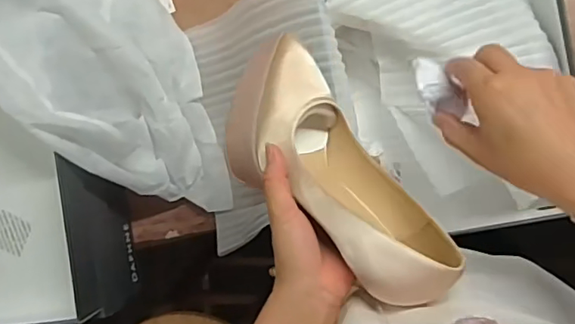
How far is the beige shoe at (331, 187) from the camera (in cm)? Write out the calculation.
Edges: (252, 57), (438, 299)
True size across the line of sight: about 25.0 cm
Size in pixels = sqrt((438 - 252)^2 + (299 - 57)^2) = 305 px
Focal length: about 540 px
Depth = focal length * true size / size in pixels = 540 * 25.0 / 305 = 44.3 cm
